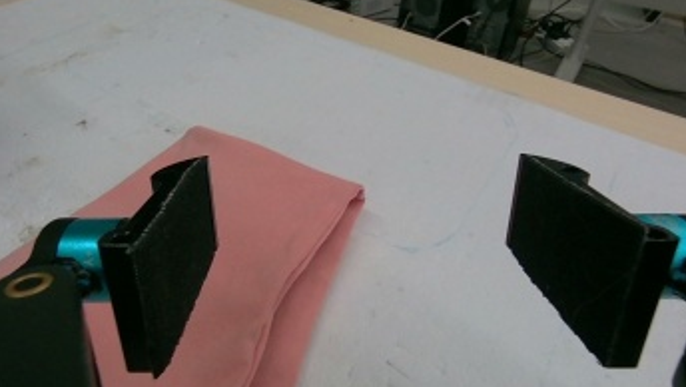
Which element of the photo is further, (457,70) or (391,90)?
(457,70)

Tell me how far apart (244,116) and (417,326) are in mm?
218

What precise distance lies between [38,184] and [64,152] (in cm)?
3.5

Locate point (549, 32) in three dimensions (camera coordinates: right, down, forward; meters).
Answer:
(0.854, -0.668, 1.833)

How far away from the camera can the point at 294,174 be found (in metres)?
0.296

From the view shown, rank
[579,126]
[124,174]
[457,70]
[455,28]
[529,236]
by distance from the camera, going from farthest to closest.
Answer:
[455,28], [457,70], [579,126], [124,174], [529,236]

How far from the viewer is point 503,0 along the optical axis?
5.058ft

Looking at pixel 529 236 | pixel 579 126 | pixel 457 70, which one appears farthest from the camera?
pixel 457 70

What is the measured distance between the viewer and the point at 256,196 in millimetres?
285

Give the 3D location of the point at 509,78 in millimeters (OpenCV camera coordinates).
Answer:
(166, -115, 440)

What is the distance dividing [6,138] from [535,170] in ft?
1.269

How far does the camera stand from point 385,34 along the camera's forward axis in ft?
1.650

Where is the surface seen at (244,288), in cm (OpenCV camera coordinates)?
(-5.5, 5.3, 24.0)

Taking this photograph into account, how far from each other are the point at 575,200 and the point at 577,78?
5.907 ft

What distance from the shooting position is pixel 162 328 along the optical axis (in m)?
0.076

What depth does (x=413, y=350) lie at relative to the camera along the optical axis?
222 mm

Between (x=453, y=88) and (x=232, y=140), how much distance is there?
0.202m

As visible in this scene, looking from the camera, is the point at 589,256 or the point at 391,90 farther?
the point at 391,90

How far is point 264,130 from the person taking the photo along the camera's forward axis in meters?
0.340

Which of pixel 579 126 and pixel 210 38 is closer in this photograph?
pixel 579 126

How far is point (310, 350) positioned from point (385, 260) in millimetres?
70

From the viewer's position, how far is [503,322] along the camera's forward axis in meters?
0.234

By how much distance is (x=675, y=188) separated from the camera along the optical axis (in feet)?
1.009
